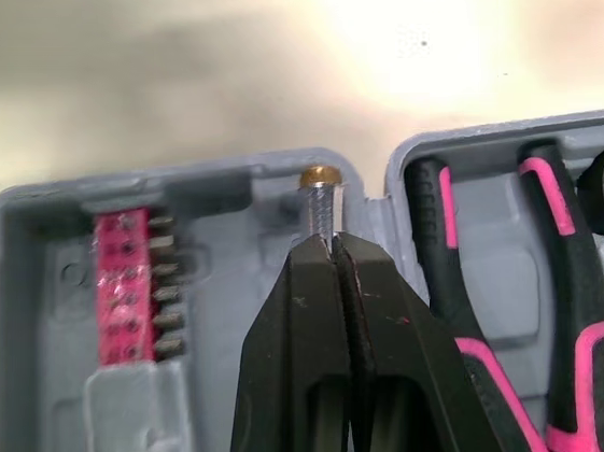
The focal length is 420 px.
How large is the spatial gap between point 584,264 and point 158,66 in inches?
6.42

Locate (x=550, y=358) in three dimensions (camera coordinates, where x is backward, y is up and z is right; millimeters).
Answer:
(-133, -41, 78)

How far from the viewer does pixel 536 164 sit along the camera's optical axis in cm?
13.8

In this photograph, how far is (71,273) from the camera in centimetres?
14.1

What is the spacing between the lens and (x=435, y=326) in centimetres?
6.6

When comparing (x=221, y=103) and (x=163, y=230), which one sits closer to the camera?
(x=163, y=230)

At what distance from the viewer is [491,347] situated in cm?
13.5

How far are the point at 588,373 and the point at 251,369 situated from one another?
0.112 m

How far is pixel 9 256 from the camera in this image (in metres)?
0.126

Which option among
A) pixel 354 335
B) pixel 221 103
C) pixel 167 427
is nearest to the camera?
pixel 354 335

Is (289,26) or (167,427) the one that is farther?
(289,26)

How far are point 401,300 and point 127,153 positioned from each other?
122mm

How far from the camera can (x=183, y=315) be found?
0.135 metres

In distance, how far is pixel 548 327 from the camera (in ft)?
0.440

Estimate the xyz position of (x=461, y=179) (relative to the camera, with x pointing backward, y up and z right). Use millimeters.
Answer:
(-146, 16, 55)

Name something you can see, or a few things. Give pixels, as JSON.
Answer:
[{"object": "clear-handled driver", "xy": [321, 206]}]

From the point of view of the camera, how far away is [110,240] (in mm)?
130
